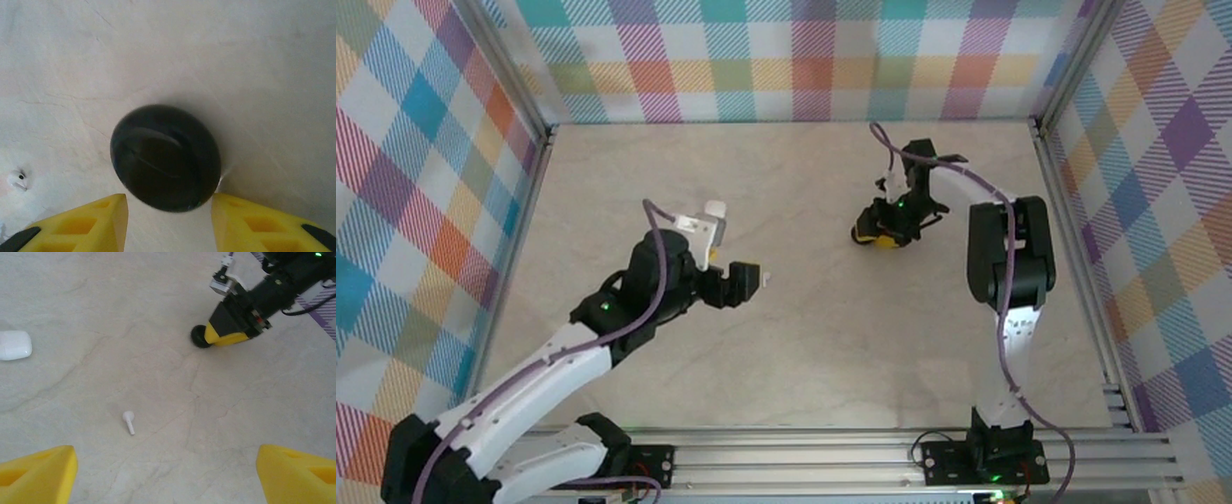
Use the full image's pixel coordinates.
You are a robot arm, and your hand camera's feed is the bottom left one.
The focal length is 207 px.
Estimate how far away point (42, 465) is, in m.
0.07
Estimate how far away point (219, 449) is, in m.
0.31
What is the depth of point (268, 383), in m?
0.40
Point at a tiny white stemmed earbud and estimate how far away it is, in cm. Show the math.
Location: (128, 422)
Edges: (128, 410), (128, 430)
Size in the image = 430 - 410 = 20 px
Physical size ~ 2.6 cm
Depth = focal length * physical size / size in the image = 207 * 2.6 / 20 = 26.9 cm
